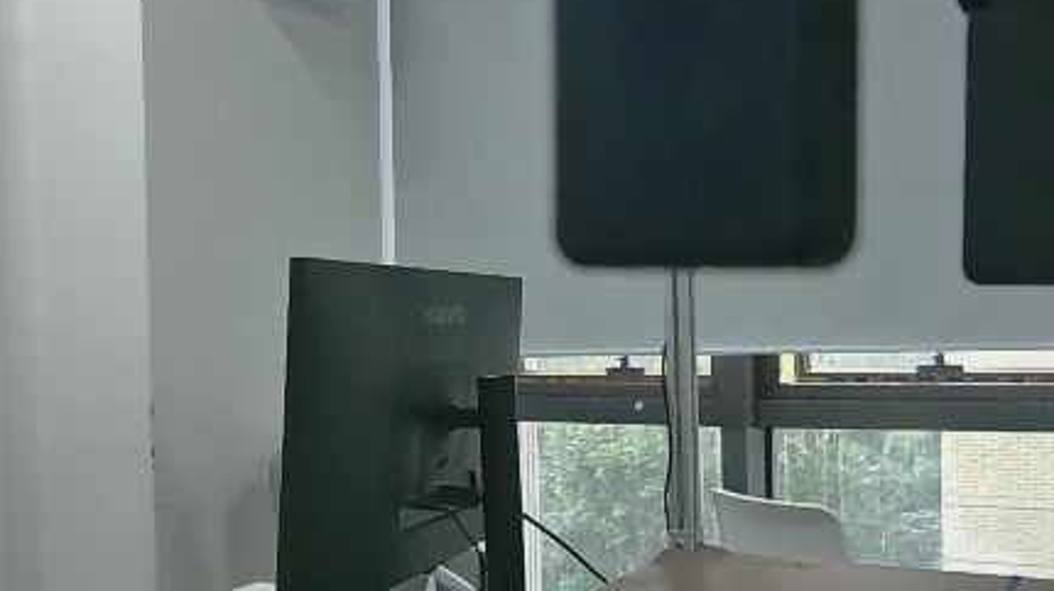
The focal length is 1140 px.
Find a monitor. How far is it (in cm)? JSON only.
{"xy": [405, 354], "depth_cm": 113.1}
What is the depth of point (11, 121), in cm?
233.6
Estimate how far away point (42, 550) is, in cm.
233.4
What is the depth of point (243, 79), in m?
2.484
